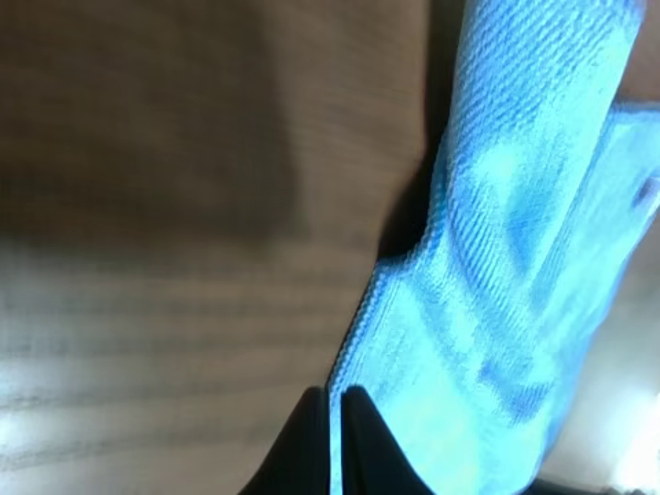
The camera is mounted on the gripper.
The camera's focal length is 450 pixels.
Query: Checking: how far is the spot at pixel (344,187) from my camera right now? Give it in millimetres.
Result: 122 mm.
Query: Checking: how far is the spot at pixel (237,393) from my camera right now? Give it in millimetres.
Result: 129 mm.
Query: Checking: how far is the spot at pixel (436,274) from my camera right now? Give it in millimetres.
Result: 153 mm.
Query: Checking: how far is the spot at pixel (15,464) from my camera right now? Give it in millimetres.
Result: 95 mm.
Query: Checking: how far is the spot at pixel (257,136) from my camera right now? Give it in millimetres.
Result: 100 mm.
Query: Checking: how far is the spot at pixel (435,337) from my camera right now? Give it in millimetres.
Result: 172 mm.
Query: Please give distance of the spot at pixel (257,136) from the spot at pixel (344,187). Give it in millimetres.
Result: 31 mm.
